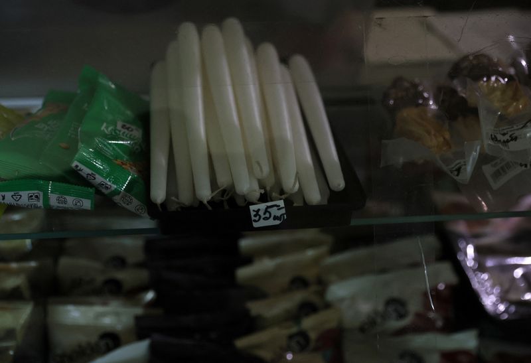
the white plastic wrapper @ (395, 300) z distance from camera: 98 centimetres
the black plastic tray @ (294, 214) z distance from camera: 75 centimetres
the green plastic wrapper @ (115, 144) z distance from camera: 78 centimetres
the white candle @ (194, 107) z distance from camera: 77 centimetres
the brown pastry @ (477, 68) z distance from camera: 80 centimetres
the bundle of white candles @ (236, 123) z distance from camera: 76 centimetres
